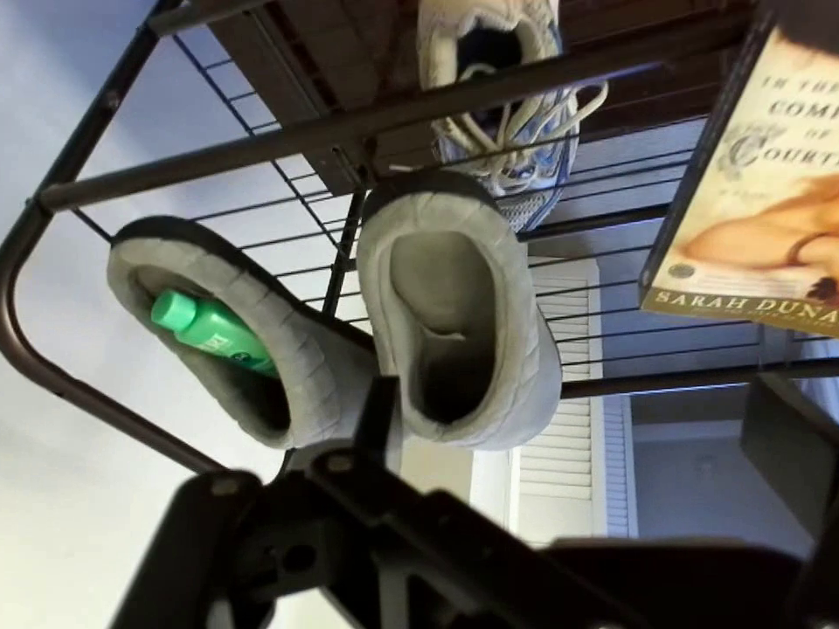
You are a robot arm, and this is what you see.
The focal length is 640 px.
In the real world, the longest dimension of the green bottle is about 0.069m.
Measured point to point, the green bottle at (209, 328) and the grey slipper at (294, 411) are 0.073m apart.
